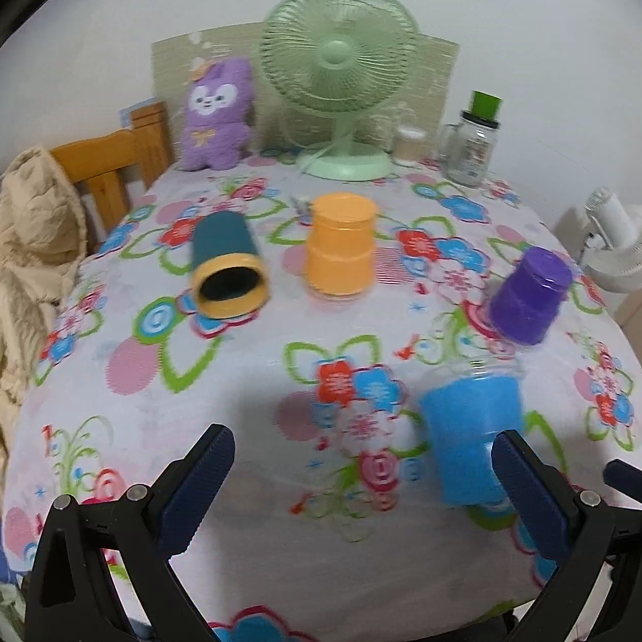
Query: If this photo were rotated 90 degrees clockwise, would the purple plush toy be above or below the orange cup?
Result: above
Query: To grab the purple plush toy from the side while staying clear of the orange cup, approach from its right or left side, camera's view?
Result: left
Query: Which is nearer to bumping into the top border of the picture: the purple plush toy or the orange cup?
Result: the purple plush toy
